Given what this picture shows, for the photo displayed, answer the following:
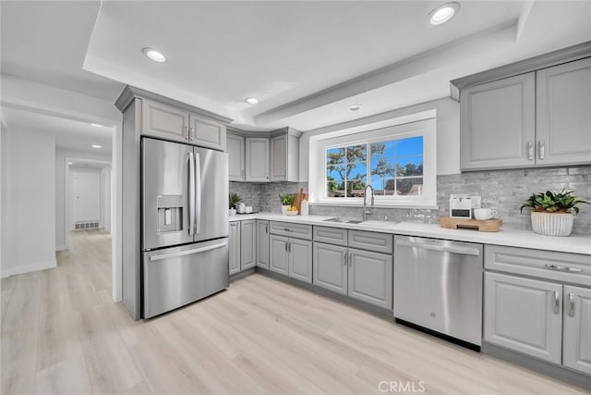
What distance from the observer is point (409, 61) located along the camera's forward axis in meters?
2.01

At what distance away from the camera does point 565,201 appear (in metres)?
1.73

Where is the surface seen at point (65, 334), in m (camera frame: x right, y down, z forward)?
(-2.01, 1.19, 2.00)

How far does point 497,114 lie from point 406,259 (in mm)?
1450

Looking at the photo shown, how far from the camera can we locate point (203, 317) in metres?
2.30

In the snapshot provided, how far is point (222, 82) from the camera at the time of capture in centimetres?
249

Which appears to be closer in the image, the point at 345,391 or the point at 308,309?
the point at 345,391

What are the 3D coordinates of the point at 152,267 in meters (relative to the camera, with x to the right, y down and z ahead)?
(-1.40, 0.69, 2.26)

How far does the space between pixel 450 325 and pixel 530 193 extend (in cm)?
136

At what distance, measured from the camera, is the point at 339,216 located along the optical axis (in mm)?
3395

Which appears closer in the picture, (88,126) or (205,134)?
(205,134)

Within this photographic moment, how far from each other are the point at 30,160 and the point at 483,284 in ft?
20.6

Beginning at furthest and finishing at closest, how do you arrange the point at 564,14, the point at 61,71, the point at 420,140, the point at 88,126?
the point at 88,126 > the point at 420,140 > the point at 61,71 > the point at 564,14

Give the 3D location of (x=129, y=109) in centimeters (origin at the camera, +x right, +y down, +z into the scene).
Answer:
(-170, -90, 237)

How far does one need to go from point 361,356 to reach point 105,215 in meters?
9.60

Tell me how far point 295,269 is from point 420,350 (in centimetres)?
159

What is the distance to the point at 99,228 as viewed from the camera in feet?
26.9

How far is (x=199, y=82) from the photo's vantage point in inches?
98.0

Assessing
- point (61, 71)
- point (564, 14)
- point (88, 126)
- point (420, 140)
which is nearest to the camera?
point (564, 14)

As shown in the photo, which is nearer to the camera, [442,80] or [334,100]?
[442,80]

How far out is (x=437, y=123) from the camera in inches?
100

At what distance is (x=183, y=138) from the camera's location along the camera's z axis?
2.51 m

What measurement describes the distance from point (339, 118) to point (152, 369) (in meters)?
3.15
